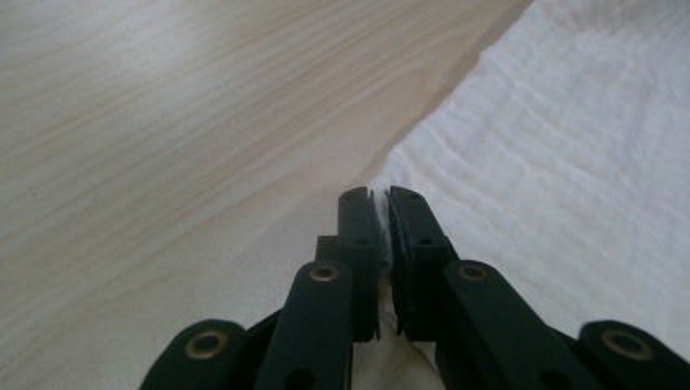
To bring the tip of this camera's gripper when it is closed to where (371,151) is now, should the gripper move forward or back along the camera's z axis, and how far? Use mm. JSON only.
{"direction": "forward", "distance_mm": 20}

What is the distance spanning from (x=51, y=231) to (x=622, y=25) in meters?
0.27

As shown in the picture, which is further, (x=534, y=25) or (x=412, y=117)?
(x=534, y=25)

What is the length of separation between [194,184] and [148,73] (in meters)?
0.06

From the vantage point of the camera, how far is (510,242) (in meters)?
0.10

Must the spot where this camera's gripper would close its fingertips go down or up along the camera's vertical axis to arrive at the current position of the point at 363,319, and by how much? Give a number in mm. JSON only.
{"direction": "down", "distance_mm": 19}

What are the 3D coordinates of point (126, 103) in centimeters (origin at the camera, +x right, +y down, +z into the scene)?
(-8.2, -3.4, 13.1)

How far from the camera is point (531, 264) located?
9.9 centimetres

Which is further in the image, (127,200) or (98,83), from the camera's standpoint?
(98,83)

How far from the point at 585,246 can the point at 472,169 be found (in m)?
0.05

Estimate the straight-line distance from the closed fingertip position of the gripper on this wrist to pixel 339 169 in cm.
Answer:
2.5

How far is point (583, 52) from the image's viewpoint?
0.17 m

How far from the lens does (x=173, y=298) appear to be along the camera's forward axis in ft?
0.33

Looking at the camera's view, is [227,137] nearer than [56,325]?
No

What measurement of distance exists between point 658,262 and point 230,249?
0.483 feet

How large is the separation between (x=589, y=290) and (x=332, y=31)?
145 mm

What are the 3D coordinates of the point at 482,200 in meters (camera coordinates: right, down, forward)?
(0.042, 0.002, 0.108)

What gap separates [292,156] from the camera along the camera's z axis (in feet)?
0.42

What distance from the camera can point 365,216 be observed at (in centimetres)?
8.5

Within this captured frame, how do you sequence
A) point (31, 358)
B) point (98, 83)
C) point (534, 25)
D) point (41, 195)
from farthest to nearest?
point (534, 25) → point (98, 83) → point (41, 195) → point (31, 358)

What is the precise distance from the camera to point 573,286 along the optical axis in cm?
10.8

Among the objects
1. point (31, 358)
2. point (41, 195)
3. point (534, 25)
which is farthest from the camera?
point (534, 25)

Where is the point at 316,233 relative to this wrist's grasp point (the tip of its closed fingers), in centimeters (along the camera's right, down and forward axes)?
(-1.9, 0.5, 0.2)

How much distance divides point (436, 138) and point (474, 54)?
0.07 metres

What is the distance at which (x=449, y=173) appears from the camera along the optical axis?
0.11 metres

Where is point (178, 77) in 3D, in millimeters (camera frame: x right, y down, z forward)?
(-66, -47, 140)

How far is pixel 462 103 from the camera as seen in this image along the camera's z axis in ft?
0.47
